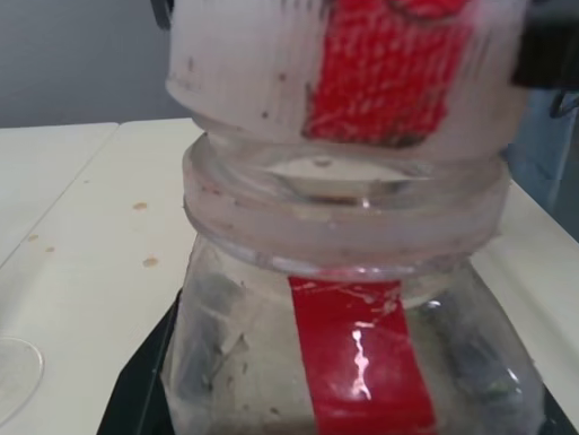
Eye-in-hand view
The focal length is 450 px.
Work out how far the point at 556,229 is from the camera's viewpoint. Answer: About 32.9 cm.
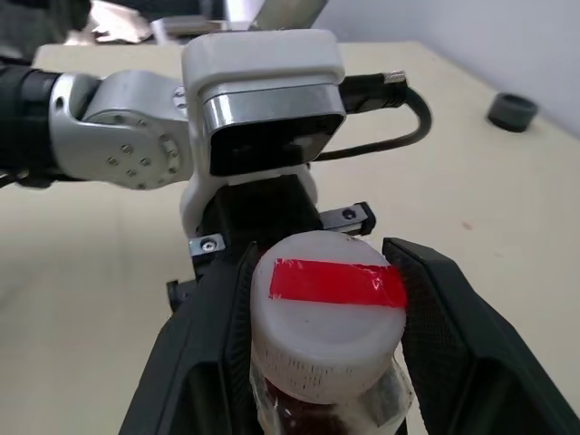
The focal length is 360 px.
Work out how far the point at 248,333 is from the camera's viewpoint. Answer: About 8.0 cm.
